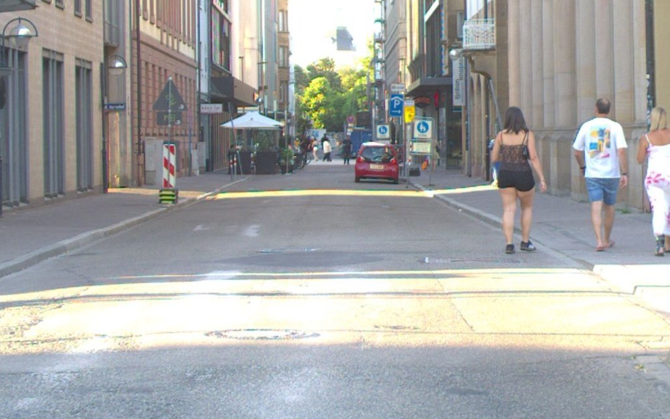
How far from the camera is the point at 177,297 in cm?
1913

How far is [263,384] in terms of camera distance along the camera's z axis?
13.0 metres

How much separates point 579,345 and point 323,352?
6.28 ft

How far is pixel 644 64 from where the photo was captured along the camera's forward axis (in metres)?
39.0

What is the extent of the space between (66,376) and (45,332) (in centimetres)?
280

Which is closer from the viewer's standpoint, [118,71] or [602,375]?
[602,375]

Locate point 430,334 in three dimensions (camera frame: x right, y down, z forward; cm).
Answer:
(67, 88, 1566)

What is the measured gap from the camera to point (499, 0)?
77317mm

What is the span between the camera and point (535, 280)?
20947 millimetres

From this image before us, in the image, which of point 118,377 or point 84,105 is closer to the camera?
point 118,377

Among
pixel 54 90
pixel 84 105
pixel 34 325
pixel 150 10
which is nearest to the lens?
pixel 34 325

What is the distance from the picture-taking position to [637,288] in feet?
65.7

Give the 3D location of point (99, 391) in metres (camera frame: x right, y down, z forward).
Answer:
(-1.35, 1.04, 12.81)

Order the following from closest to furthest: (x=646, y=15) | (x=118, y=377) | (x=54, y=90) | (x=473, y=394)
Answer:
(x=473, y=394)
(x=118, y=377)
(x=646, y=15)
(x=54, y=90)

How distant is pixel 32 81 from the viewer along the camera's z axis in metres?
43.8

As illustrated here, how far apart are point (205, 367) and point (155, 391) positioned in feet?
3.40

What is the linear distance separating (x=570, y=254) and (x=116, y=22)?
35.5 m

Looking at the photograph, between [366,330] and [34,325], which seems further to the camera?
[34,325]

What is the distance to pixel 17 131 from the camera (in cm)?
4116

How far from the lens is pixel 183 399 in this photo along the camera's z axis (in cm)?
1230

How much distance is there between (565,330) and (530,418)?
15.2 feet

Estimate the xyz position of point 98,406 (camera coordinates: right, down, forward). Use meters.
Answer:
(-1.29, 1.07, 12.18)

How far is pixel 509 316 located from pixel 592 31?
32.7 meters
